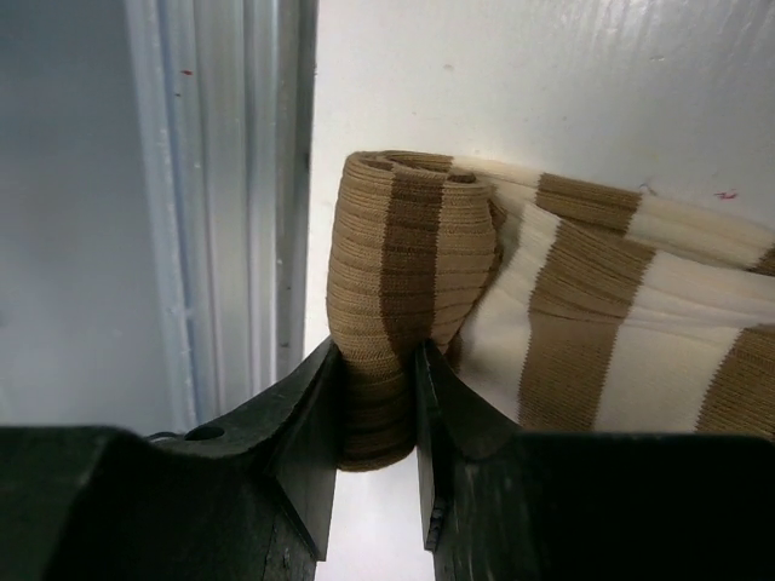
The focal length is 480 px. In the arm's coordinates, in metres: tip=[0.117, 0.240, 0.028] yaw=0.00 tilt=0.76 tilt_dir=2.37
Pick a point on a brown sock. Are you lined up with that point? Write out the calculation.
Brown sock: at (412, 254)
Where the gripper would land if lowered vertically: (416, 323)
Gap right in the picture: about 0.017 m
Gap up in the picture: about 0.035 m
Picture right, in the arm's axes = (cos(yaw), sin(yaw)) = (cos(0.00), sin(0.00)) = (1.000, 0.000)
Picture up, in the arm's axes = (-sin(yaw), cos(yaw)) = (0.000, 1.000)
Move = gap right * picture right + gap up * picture up = 0.017 * (1.000, 0.000) + 0.035 * (0.000, 1.000) = (0.017, 0.035) m
New position = tip + move = (0.117, 0.240) + (0.017, 0.035) = (0.134, 0.275) m
Distance to move = sqrt(0.017^2 + 0.035^2) = 0.039 m
Lined up (within 0.02 m)? 0.039 >= 0.02, so no
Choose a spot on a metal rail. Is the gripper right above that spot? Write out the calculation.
Metal rail: at (230, 182)
Where the gripper would land if lowered vertically: (416, 323)
Gap right in the picture: about -0.091 m
Gap up in the picture: about 0.041 m
Picture right, in the arm's axes = (cos(yaw), sin(yaw)) = (cos(0.00), sin(0.00)) = (1.000, 0.000)
Picture up, in the arm's axes = (-sin(yaw), cos(yaw)) = (0.000, 1.000)
Move = gap right * picture right + gap up * picture up = -0.091 * (1.000, 0.000) + 0.041 * (0.000, 1.000) = (-0.091, 0.041) m
New position = tip + move = (0.117, 0.240) + (-0.091, 0.041) = (0.026, 0.281) m
Distance to move = sqrt((-0.091)^2 + 0.041^2) = 0.100 m
Lined up (within 0.02 m)? 0.100 >= 0.02, so no
